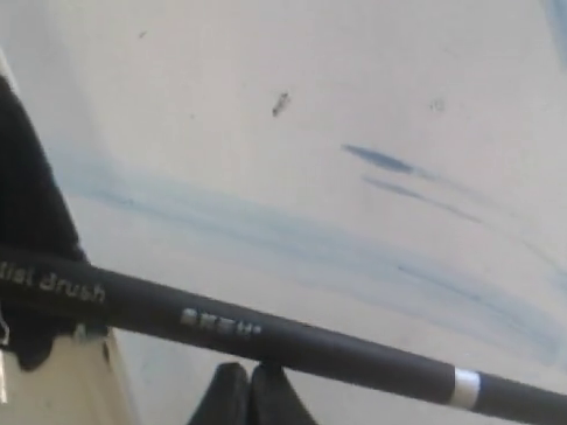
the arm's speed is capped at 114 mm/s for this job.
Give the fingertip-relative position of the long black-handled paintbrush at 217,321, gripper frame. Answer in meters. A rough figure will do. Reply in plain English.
Roughly 0.01 m to the left, 0.02 m up and 0.00 m back.
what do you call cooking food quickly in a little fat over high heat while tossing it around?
sautéing
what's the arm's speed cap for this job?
it's capped at 114 mm/s.
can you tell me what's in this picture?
a blurry close-up of a dark rod-like handle with pale lettering lying across a whitish surface streaked with blue, with some black parts at the left and bottom edges.
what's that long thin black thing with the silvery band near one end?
it looks like the handle of an artist's brush.
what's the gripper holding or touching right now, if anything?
can't tell for sure from this view
